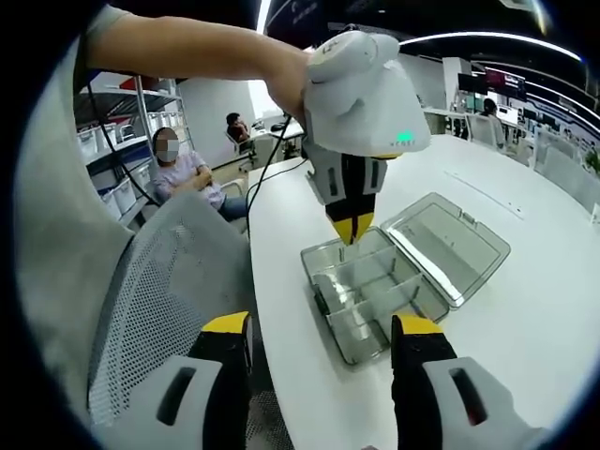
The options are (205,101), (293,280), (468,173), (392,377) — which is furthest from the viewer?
(205,101)

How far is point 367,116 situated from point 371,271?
20.2 centimetres

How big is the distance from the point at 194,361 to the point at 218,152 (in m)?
4.299

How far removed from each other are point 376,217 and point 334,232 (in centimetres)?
9.4

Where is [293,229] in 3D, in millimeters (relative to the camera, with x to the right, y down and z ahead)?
(-42, 3, 390)

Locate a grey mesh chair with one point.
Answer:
(159, 281)

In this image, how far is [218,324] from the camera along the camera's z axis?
8.8cm

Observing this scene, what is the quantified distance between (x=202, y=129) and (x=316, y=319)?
13.815 feet

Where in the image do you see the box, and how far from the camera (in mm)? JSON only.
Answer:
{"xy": [370, 346], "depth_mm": 184}

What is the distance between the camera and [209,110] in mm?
2979

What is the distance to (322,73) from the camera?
0.068 m

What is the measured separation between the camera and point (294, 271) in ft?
0.981

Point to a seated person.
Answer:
(178, 170)

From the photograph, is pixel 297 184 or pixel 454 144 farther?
pixel 454 144

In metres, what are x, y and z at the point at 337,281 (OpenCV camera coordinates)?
(0.028, 0.067, 0.240)

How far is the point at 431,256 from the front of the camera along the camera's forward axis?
220 millimetres

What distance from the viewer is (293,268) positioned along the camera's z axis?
0.303 meters

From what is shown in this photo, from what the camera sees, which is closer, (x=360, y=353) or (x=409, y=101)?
(x=409, y=101)

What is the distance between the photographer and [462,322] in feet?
0.563

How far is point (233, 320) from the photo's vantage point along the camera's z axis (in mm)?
95
